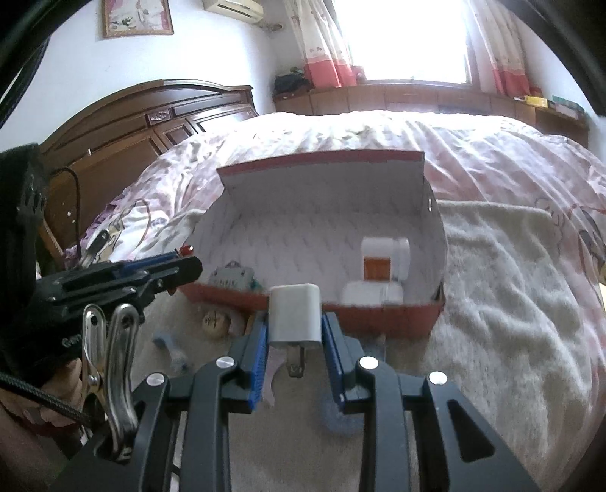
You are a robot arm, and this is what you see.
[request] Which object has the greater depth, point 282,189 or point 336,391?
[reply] point 282,189
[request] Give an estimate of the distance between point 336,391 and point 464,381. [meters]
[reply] Estimated: 0.138 metres.
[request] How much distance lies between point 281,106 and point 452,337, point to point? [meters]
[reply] About 2.599 metres apart.
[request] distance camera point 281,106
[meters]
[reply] Depth: 2.100 metres.
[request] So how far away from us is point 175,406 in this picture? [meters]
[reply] Point 175,406 sits about 0.062 metres away.
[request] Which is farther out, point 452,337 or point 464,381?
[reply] Farther: point 452,337
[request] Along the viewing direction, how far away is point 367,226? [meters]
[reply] That's 0.269 metres.
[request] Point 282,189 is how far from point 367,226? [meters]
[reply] Estimated: 0.122 metres.
